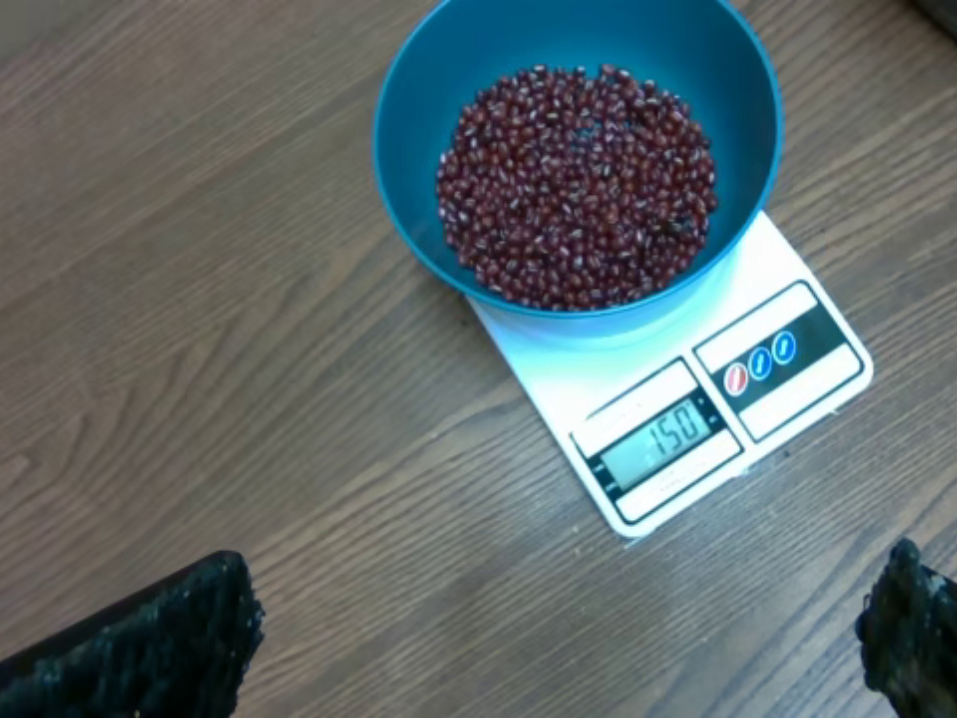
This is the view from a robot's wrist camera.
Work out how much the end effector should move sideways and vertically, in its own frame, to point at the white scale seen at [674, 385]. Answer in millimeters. Right 50 millimeters; down 79 millimeters.
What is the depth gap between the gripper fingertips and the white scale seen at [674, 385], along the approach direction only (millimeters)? 211 millimeters.
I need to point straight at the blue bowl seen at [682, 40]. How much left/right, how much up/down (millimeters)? Right 51 millimeters; up 74 millimeters.
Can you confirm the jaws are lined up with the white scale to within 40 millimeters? No.
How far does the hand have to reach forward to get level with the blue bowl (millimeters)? 262 millimeters.
